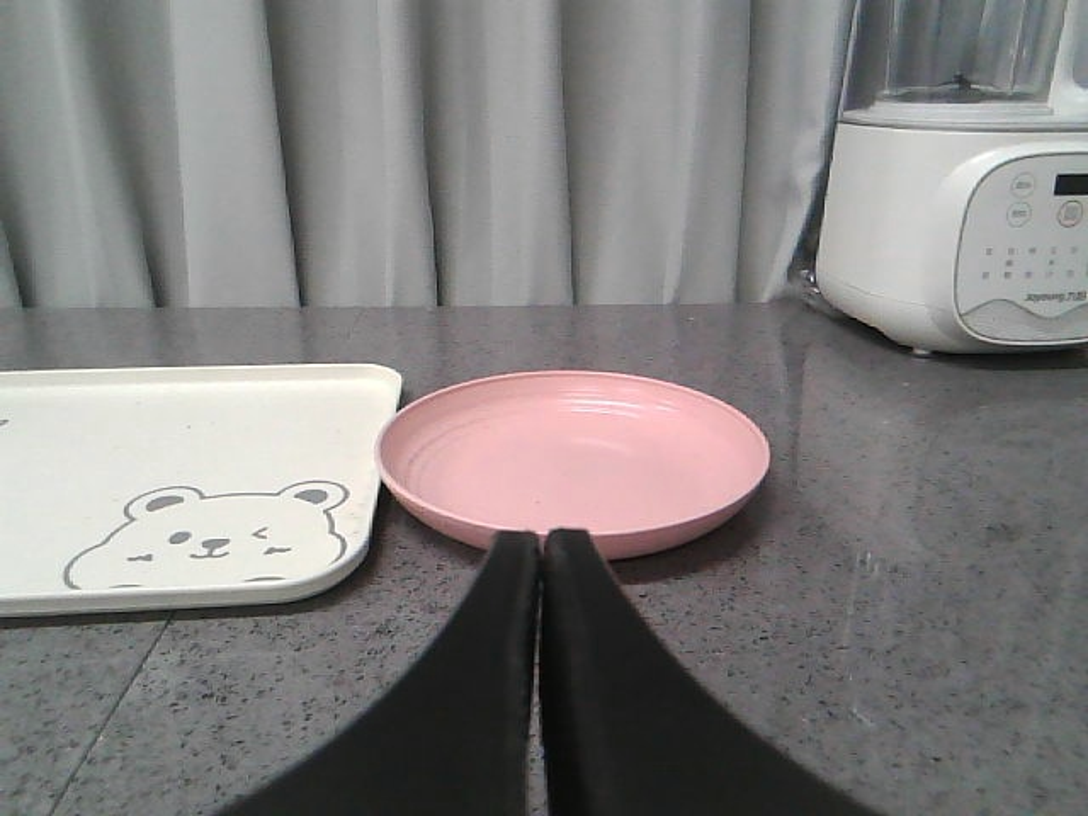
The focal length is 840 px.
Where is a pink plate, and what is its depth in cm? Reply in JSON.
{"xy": [573, 458], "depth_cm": 46.1}
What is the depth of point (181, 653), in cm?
31.4
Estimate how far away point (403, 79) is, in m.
0.719
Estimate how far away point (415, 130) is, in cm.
73.9
